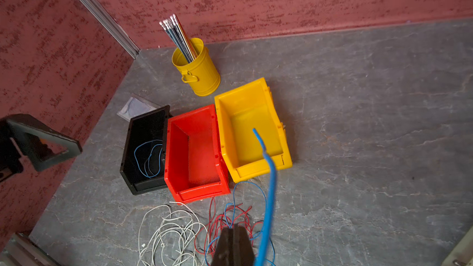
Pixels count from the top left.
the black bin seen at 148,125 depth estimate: 512 mm.
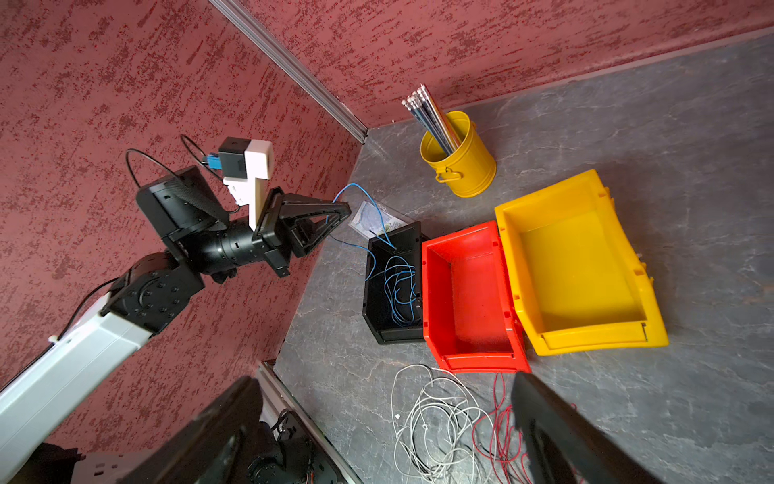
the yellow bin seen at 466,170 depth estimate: 457 mm.
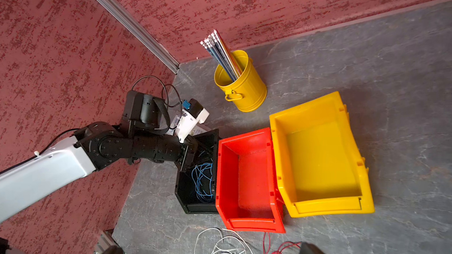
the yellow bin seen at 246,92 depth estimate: 454 mm.
